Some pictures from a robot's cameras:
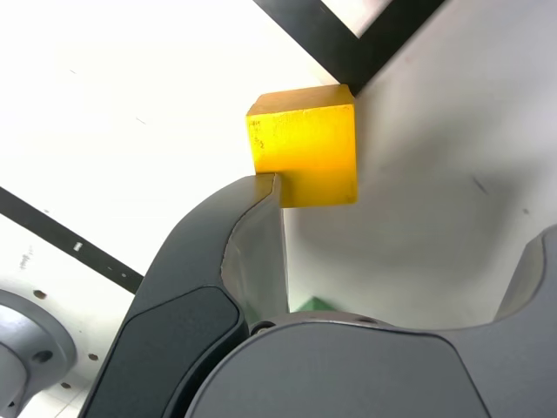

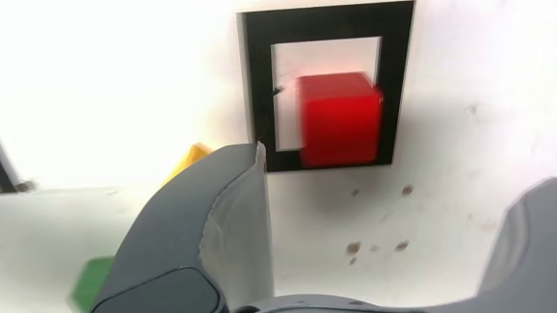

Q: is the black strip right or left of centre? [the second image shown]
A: right
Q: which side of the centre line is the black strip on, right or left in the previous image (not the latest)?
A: left
